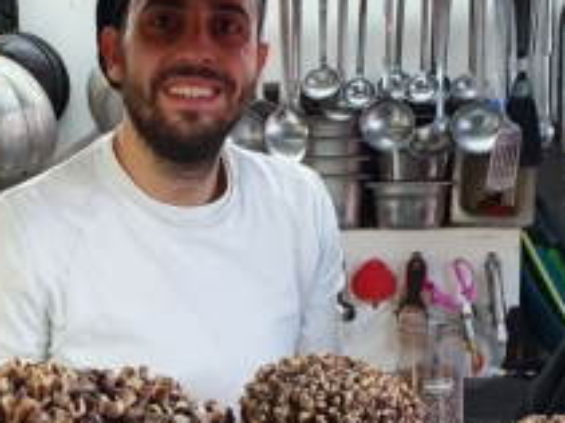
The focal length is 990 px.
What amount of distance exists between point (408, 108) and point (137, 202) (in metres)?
0.99

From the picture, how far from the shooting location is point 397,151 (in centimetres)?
237

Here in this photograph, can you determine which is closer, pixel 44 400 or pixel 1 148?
pixel 44 400

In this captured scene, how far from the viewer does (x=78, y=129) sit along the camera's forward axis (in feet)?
7.68

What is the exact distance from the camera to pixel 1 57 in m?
2.19

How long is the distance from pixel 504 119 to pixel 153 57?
1.13m

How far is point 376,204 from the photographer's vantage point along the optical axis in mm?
2423

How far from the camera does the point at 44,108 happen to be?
220 cm

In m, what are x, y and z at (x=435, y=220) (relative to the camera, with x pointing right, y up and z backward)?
(0.36, -0.02, -2.41)

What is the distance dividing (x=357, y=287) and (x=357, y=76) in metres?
0.49

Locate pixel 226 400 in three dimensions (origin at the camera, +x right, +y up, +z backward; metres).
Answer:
(-0.09, -0.29, -1.51)

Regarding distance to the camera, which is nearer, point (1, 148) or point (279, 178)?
point (279, 178)

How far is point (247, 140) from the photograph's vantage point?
7.64ft

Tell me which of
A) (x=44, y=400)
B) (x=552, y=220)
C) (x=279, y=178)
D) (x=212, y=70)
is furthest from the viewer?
(x=552, y=220)

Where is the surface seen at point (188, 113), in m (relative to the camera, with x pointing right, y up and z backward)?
(-0.13, 0.14, -1.39)

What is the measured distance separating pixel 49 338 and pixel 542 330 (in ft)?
4.89

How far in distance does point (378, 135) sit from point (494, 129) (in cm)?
25

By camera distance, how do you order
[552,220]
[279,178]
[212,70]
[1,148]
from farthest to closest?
[552,220] > [1,148] > [279,178] > [212,70]

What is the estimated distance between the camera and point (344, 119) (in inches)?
92.3

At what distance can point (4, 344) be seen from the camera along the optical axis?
1382 millimetres

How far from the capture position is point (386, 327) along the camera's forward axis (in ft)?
7.86

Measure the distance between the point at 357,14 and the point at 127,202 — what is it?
42.0 inches

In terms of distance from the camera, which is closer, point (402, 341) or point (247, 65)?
point (247, 65)
